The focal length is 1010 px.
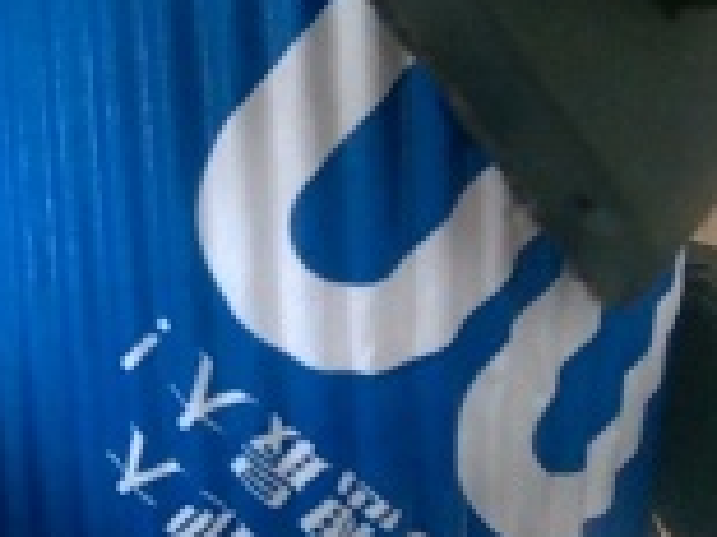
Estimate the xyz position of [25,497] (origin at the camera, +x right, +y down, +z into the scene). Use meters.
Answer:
(-0.021, 0.015, 0.061)

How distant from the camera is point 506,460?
0.064 meters

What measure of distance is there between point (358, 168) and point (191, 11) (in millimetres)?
13

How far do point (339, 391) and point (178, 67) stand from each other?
0.82 inches

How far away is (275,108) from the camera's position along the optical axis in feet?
0.184

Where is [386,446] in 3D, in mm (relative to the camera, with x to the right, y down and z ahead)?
(1, 11, 60)

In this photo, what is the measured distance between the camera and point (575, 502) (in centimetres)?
6.9

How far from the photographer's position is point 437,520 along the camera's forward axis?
0.062 metres

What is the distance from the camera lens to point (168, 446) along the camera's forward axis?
0.193ft

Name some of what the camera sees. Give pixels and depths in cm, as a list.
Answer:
- blue cup [238, 451]: 5.9 cm

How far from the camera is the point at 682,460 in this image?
3.48 inches

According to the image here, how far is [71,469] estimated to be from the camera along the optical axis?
60 mm

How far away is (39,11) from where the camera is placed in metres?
0.059
